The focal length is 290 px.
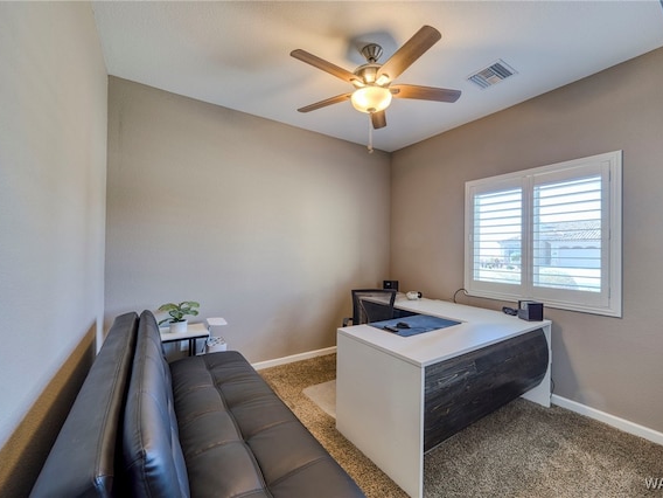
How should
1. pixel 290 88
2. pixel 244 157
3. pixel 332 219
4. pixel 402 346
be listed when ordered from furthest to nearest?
pixel 332 219, pixel 244 157, pixel 290 88, pixel 402 346

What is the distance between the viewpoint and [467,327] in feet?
6.88

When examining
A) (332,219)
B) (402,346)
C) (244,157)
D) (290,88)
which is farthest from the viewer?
(332,219)

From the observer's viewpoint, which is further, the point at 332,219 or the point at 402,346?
the point at 332,219

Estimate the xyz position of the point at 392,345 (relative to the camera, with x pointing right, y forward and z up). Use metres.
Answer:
(0.37, 1.69, -0.57)

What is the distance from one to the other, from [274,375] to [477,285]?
2.31m

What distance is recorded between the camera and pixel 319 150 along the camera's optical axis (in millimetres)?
3500

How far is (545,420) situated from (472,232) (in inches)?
68.8

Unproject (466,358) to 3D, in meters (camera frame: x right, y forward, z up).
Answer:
(0.80, 1.66, -0.64)

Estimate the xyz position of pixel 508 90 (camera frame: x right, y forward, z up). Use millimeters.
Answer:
(1559, 2468, 1390)

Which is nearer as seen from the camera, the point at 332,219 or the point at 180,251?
the point at 180,251

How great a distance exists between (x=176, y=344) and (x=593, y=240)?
368 cm

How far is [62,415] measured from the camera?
1206 millimetres

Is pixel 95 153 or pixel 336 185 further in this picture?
pixel 336 185

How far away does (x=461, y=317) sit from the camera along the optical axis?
2.43 meters

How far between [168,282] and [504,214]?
3.25 meters

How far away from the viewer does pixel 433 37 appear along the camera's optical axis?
1.50 metres

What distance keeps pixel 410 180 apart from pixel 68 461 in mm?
3830

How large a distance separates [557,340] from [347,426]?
75.1 inches

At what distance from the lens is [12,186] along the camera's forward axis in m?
0.79

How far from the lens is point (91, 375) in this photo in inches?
42.9

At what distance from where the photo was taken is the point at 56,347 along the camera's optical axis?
1168 mm

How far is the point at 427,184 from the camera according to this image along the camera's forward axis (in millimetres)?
3556
